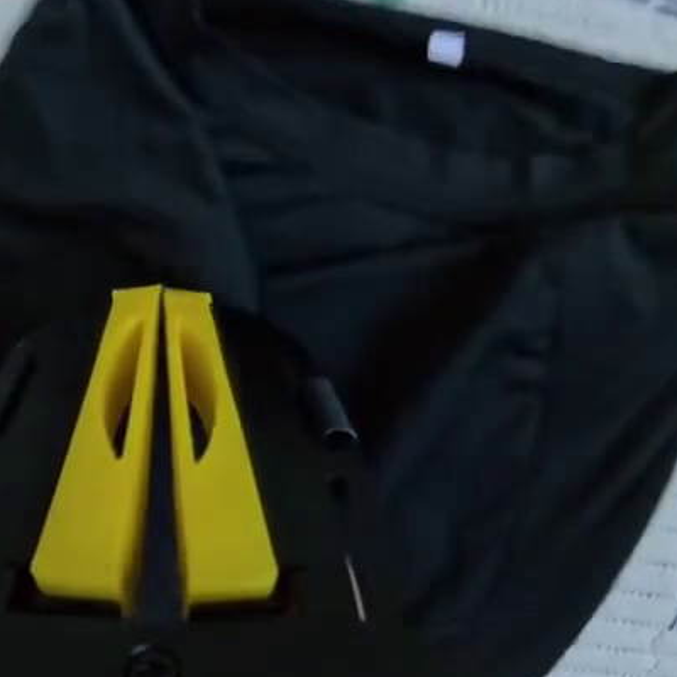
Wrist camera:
Camera distance of pixel (19, 540), in cm? Just the number. -> 5.4
How far back from the lens is pixel (501, 620), in cm? Just the number. -> 17.6
depth of pixel (408, 154)
I need it in cm. Just the number. -> 17.6
How far is pixel (366, 63) from me, looking through this camera, in cm? Just the number. -> 17.3
If you stretched a string from pixel (19, 540) straight to pixel (429, 493), how long would it be, in cm? Just the number. -> 15.0
How far into the scene is pixel (429, 493), counting from the camera, in cm? Just the number. -> 17.9
please estimate depth for pixel (378, 256)
I need it in cm. Just the number. -> 18.0
Between pixel (378, 256) and pixel (501, 620), how far is it, in cm? Just the number. -> 15.1
